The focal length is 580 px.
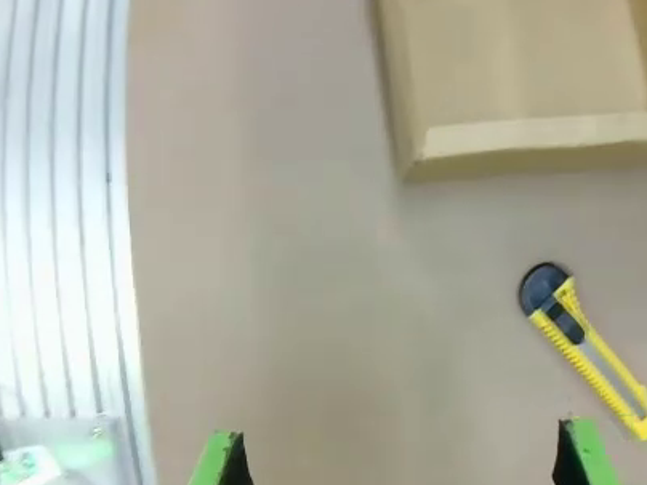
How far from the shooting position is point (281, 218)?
0.363 meters

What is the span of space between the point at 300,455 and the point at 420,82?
0.252m

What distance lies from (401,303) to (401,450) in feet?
0.310

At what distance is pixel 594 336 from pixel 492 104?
6.51 inches

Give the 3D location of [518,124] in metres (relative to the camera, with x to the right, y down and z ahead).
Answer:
(0.096, -0.060, 0.274)

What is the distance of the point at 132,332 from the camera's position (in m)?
0.507

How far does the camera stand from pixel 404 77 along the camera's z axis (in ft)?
0.994

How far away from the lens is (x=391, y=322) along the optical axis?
1.163ft

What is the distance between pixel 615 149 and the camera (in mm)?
287

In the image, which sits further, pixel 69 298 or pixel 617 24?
pixel 69 298

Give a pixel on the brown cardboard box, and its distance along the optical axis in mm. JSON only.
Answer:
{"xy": [567, 144], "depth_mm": 273}

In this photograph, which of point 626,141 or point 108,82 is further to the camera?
point 108,82

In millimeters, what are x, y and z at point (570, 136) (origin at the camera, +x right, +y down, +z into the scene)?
(124, -55, 273)

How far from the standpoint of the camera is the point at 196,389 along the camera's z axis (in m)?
0.359

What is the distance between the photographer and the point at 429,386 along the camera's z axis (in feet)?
1.150

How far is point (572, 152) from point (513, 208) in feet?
0.225

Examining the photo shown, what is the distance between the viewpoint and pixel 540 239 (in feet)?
1.156

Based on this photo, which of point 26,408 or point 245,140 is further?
point 26,408
